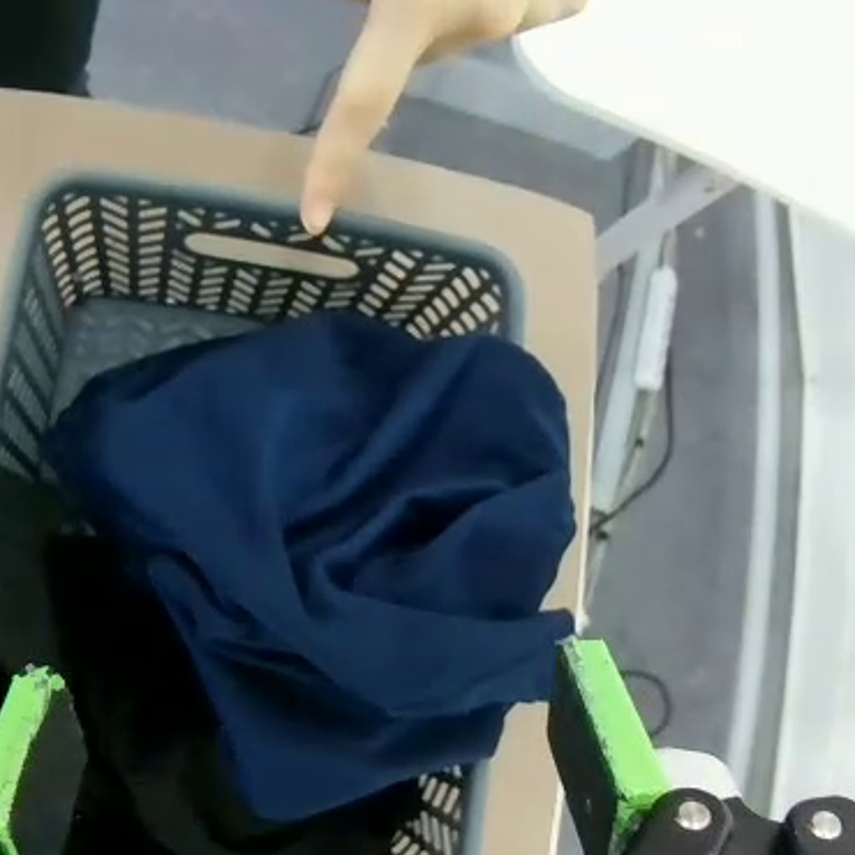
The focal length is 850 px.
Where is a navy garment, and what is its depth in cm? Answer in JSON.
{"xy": [338, 491], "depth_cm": 28.2}
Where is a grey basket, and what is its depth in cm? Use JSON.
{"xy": [112, 287], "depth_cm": 43.7}
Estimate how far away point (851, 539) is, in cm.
138.6
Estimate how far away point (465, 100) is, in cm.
153.2
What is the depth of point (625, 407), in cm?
155.1
